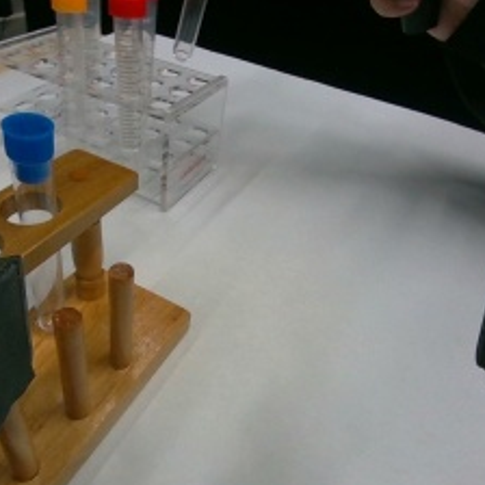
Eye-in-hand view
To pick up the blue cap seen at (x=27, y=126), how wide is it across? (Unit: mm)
14mm

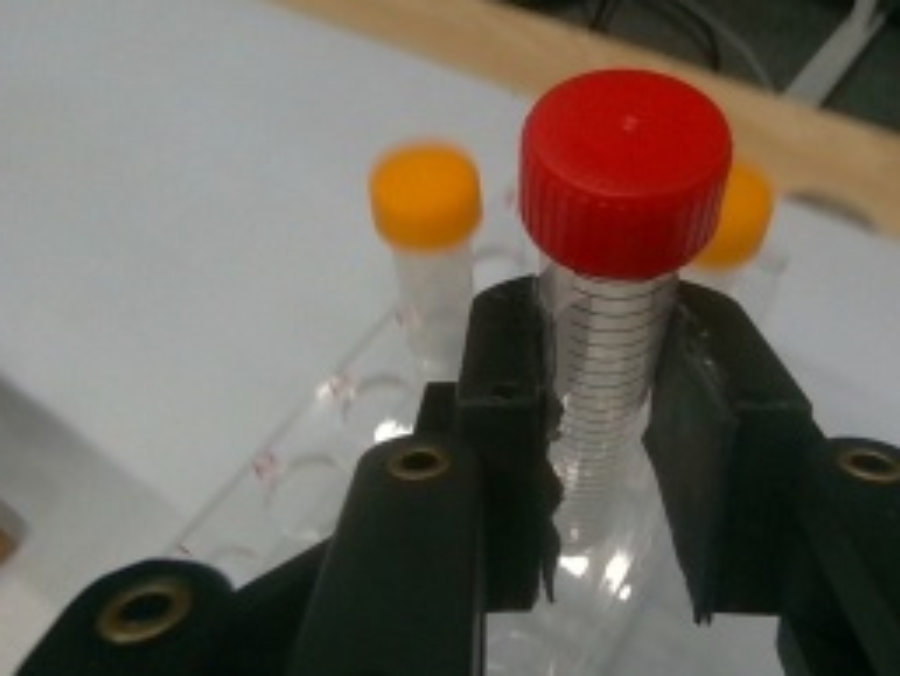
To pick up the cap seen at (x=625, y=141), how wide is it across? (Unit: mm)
16mm

